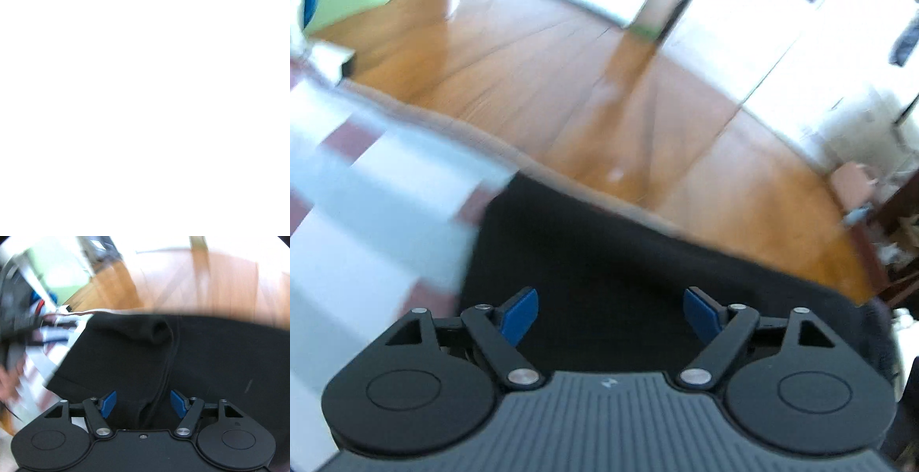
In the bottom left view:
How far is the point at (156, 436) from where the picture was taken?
5.5 centimeters.
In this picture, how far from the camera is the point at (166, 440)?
Looks like 5.1 centimeters.
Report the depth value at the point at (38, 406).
32.0 centimeters, roughly.
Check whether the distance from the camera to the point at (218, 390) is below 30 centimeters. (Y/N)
Y
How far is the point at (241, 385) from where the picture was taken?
That's 18.5 centimeters.
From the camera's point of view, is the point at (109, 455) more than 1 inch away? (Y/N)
Y
